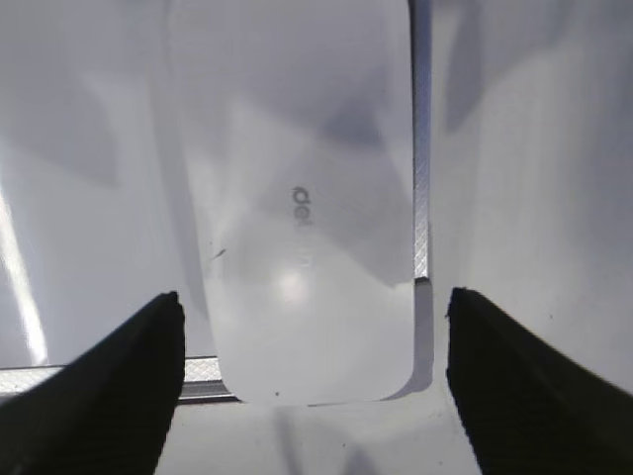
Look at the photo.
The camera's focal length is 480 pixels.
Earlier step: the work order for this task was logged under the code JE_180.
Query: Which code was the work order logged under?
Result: The work order was logged under the code JE_180.
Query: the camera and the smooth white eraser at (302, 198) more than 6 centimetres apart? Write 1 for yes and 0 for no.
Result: 1
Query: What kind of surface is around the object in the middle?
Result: Smooth, pale, slightly shiny surface
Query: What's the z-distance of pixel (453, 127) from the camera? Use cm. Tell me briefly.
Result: Estimated at 17.3 centimetres.
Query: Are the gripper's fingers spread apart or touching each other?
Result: Spread apart
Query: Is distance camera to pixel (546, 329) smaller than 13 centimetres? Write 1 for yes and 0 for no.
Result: 0
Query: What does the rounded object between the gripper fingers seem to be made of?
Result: It seems to be made of smooth, hard plastic.
